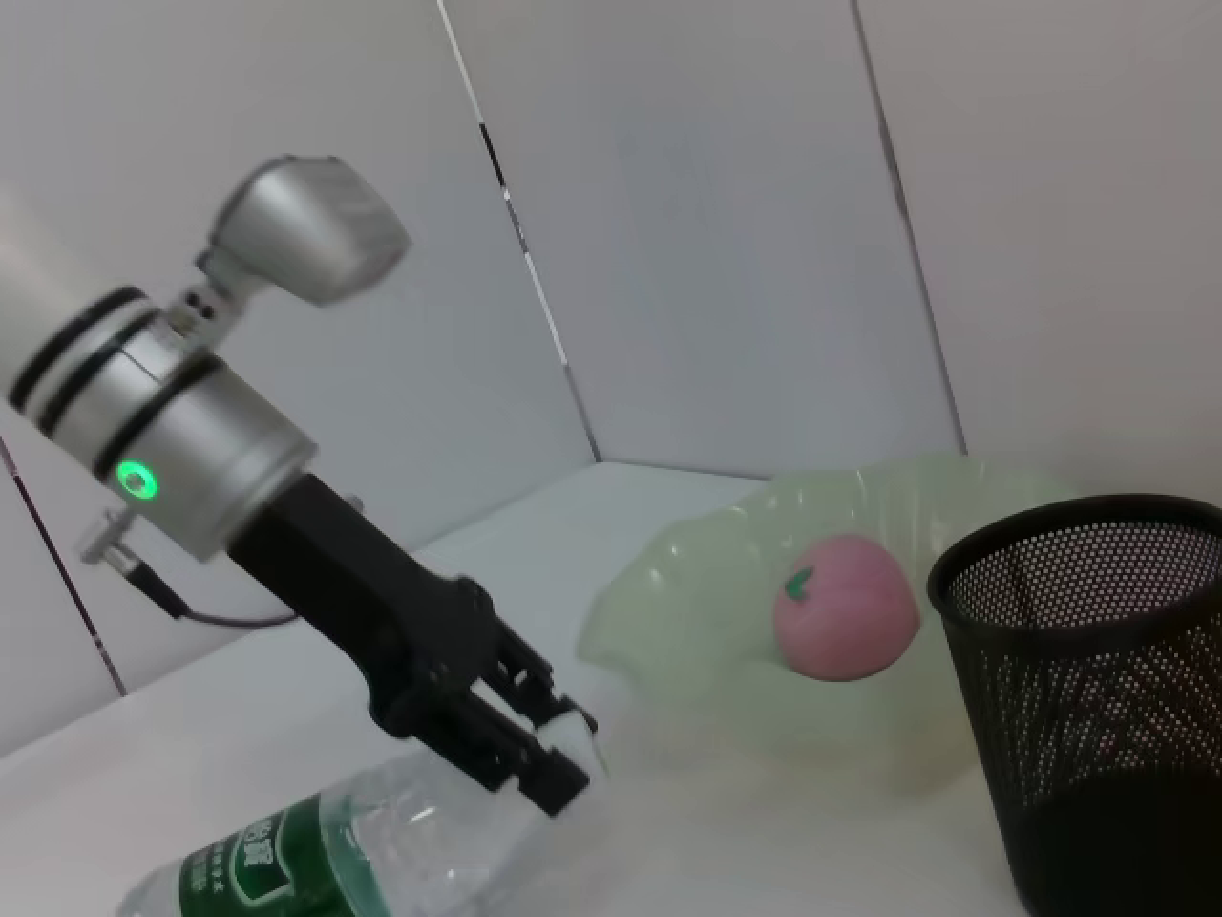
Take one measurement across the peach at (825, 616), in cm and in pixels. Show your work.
Actual span: about 6.1 cm
Opposite edges: (776, 638), (908, 581)
Apparent span = sqrt((908 - 776)^2 + (638 - 581)^2) = 144 px
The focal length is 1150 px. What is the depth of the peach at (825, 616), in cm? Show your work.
Depth = focal length * actual span / apparent span = 1150 * 6.1 / 144 = 48.7 cm
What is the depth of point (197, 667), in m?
0.799
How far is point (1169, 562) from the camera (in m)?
0.341
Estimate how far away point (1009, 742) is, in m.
0.315
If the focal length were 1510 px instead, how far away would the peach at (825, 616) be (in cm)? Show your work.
Depth = focal length * actual span / apparent span = 1510 * 6.1 / 144 = 64.0 cm
